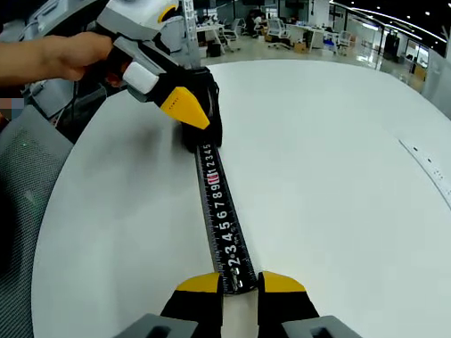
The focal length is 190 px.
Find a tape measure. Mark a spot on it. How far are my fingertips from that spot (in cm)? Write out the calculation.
Where the fingertips would meet: at (247, 266), depth ≈ 12.5 cm
Tape measure: at (231, 257), depth ≈ 11.4 cm
Ahead = object depth - fingertip depth = 11.4 - 12.5 = -1.1 cm
Right of the fingertips ≈ -1.1 cm
Down from the fingertips ≈ -1.2 cm
Straight-line distance = sqrt(ahead^2 + right^2 + down^2) = sqrt((-1.1)^2 + (-1.1)^2 + (-1.2)^2) = 2.0 cm
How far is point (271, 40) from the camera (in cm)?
378.5
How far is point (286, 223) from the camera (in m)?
0.154
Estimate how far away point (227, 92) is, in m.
0.340
